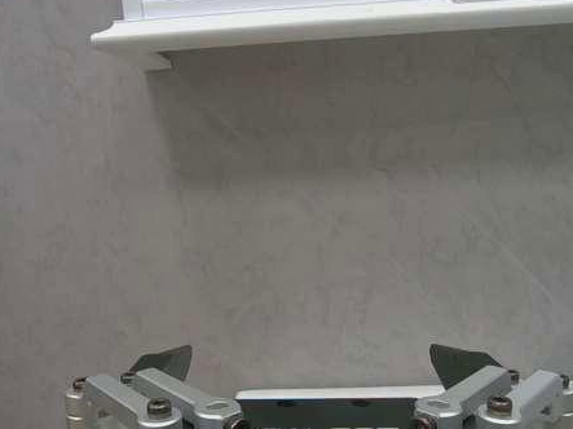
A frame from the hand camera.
Q: How far does the camera sit from the grey textured wall at (324, 180) in centimetres?
A: 38.1 cm.
Q: Of pixel (494, 141) and pixel (119, 35), is the latter farther from the camera? Return a boolean.
A: False
Q: what depth is pixel (366, 135) at
(Unit: centimetres)
A: 37.5 cm.
Q: i need the depth for pixel (139, 79)
(Unit: centimetres)
A: 37.9 cm.
Q: Find the depth of pixel (51, 219). (Unit: centimetres)
A: 39.8 cm.
